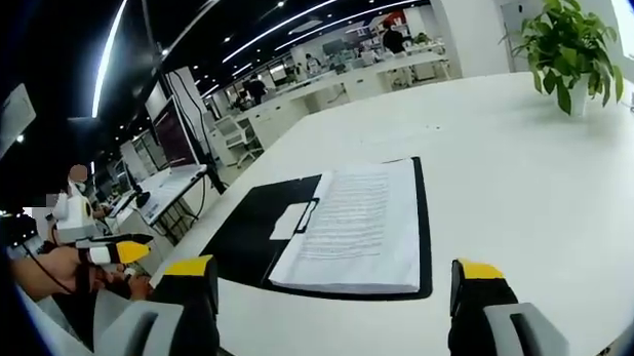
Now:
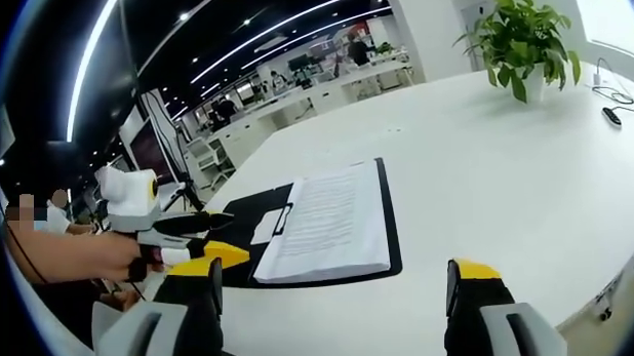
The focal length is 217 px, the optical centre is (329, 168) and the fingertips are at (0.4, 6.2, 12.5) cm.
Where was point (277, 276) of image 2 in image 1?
[294, 282]
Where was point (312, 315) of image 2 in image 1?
[329, 331]
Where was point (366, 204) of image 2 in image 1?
[400, 210]
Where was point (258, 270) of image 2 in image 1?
[274, 271]
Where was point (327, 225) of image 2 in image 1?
[355, 230]
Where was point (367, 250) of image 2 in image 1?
[397, 266]
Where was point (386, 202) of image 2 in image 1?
[421, 210]
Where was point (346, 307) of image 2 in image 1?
[366, 327]
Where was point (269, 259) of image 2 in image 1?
[287, 260]
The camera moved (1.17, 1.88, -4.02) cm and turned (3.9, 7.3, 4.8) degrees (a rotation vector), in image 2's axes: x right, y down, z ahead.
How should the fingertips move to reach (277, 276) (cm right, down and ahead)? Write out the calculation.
In image 1: (294, 282)
Lens distortion: significant, but it mostly cancels in the depth
With the camera's turn undone = (294, 282) rotated by (-3.9, -7.3, -4.8) degrees = (274, 309)
Shift in y = 309 - 276 = 33 px
Pixels from centre = 309 - 168 = 141 px
Depth = (focal length × move down - pixels from centre × move ahead) / shift = (217 × 1.88 - 141 × (-4.02)) / 33 = (407.96 - (-566.82)) / 33 = 974.78 / 33 = 29.5 cm
Right of the camera ≈ -8.0 cm
Down from the camera ≈ 16.5 cm
From the fingertips = (right, down, depth) - fingertips = (-8.0, 16.5, 29.5) - (0.4, 6.2, 12.5) = (-8.4, 10.3, 17.0) cm
Would closing now pinch that exact spot? no
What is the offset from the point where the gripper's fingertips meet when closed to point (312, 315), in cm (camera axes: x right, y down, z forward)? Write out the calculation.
In image 1: (329, 331)
Lens distortion: too large to triangulate
Depth ≈ 23.1 cm
Right of the camera ≈ -2.2 cm
Down from the camera ≈ 18.9 cm
From the fingertips = (right, down, depth) - fingertips = (-2.2, 18.9, 23.1) - (0.4, 6.2, 12.5) = (-2.6, 12.7, 10.6) cm
Would closing now pinch that exact spot? no
